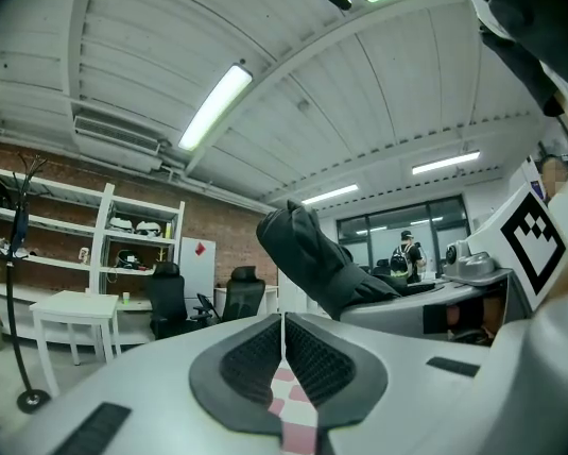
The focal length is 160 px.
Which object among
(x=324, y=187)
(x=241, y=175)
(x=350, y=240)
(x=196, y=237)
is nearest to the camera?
(x=196, y=237)

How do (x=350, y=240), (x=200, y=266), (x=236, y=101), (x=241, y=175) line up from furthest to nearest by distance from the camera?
(x=350, y=240) → (x=241, y=175) → (x=200, y=266) → (x=236, y=101)

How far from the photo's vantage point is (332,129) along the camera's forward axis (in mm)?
1950

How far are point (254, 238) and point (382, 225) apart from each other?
346.0 cm

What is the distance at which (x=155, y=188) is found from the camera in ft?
7.51

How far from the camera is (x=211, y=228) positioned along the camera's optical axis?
9.898ft

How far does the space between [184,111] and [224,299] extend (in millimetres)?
2847

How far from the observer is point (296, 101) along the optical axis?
5.154 ft

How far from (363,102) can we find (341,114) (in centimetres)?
30.6

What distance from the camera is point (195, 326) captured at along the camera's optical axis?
144.9 cm

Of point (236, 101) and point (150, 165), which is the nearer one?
point (236, 101)

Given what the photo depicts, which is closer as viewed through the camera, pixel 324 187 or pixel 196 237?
pixel 196 237

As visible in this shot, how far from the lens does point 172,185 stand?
2533 mm

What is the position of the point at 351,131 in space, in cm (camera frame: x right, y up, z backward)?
(94.5, 135.1, -195.8)

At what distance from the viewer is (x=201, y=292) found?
2054mm

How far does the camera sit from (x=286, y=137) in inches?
84.34

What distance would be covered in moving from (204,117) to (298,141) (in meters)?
1.36

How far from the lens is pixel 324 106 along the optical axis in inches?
63.96

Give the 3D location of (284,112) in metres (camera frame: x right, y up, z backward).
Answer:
(0.000, 1.406, -1.716)

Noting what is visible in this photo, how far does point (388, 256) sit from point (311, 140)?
3506 mm

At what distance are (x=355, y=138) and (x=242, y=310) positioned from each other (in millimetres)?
2704

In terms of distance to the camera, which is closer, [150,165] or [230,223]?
[150,165]

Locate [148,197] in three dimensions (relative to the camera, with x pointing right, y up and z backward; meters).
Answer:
(-2.259, 0.521, -2.180)
